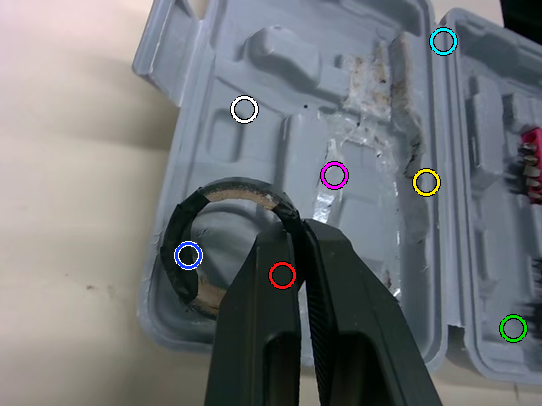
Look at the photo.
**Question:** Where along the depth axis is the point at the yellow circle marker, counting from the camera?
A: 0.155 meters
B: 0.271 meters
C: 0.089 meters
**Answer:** A

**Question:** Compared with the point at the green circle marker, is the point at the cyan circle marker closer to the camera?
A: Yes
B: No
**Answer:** B

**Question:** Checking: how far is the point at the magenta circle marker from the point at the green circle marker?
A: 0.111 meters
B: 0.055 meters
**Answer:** A

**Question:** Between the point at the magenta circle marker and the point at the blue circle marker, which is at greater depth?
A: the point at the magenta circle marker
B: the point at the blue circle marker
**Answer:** A

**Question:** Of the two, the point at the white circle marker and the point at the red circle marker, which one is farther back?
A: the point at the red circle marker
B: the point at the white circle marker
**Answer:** B

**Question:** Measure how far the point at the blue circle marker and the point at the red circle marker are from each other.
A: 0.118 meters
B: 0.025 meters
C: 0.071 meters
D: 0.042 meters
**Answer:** D

